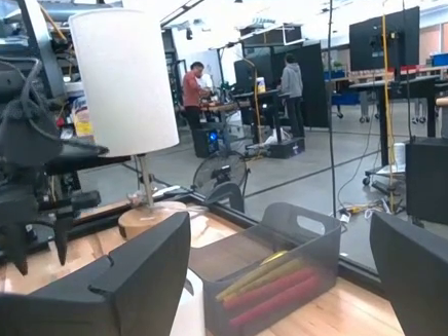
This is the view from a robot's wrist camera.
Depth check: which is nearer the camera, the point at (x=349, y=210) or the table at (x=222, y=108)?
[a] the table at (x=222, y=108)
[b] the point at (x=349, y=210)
[b]

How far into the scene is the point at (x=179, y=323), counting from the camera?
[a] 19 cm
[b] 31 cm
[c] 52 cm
[b]

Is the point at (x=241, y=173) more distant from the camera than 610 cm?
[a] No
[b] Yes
[a]

